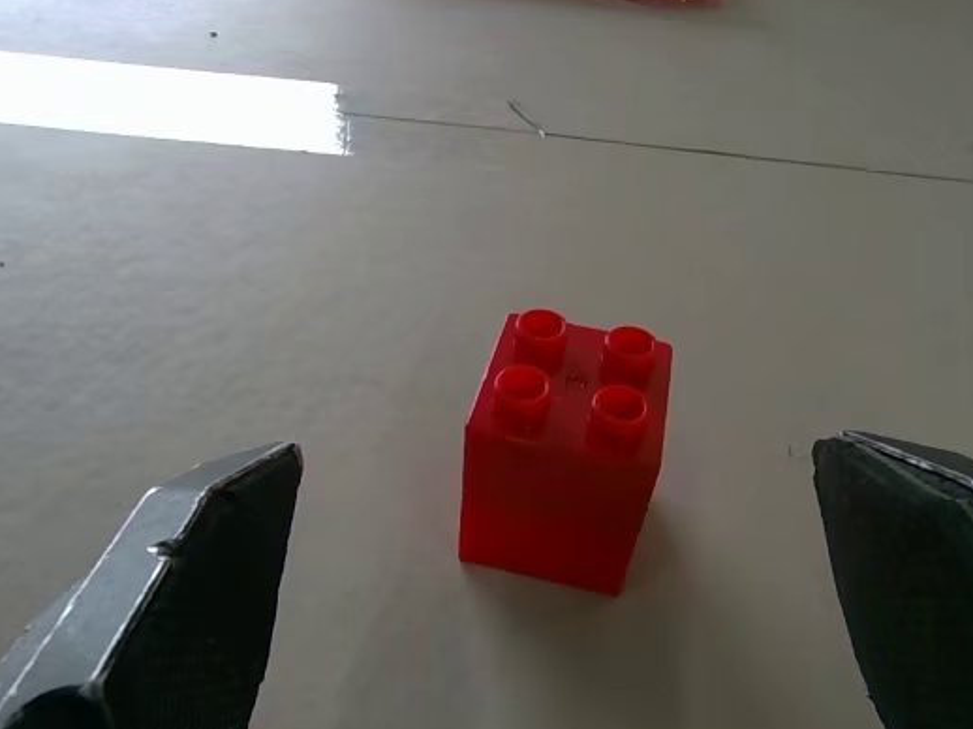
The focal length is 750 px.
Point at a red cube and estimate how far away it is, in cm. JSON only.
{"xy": [564, 451], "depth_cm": 11.5}
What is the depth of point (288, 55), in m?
0.287
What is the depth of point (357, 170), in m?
0.228
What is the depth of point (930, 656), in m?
0.072
